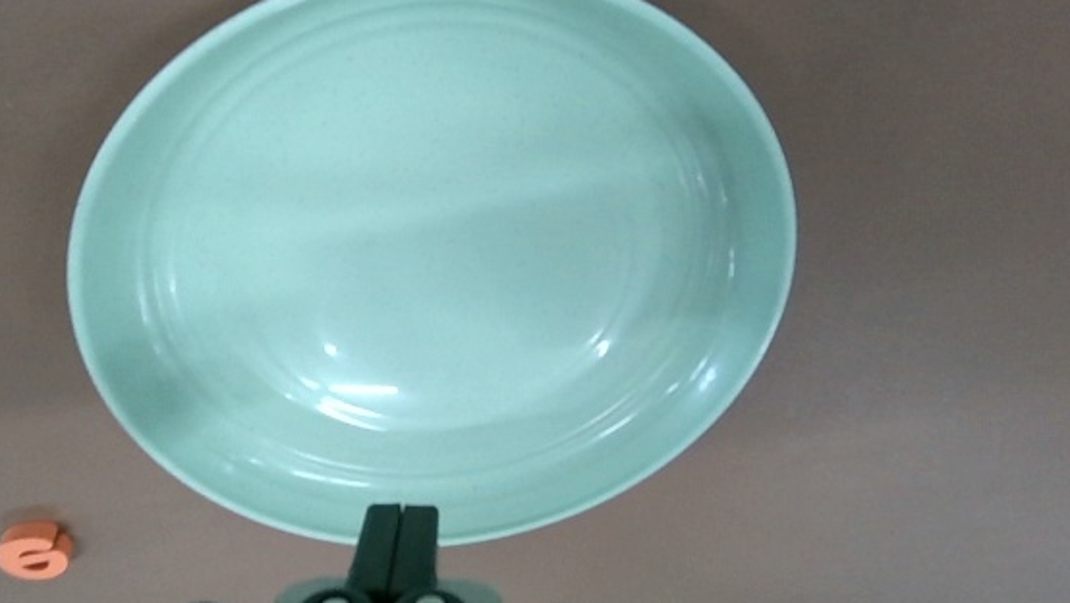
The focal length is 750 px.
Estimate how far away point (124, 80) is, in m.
0.186
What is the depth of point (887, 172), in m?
0.226
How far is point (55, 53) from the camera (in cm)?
18.1
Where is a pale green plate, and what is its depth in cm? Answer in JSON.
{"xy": [437, 236], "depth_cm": 21.8}
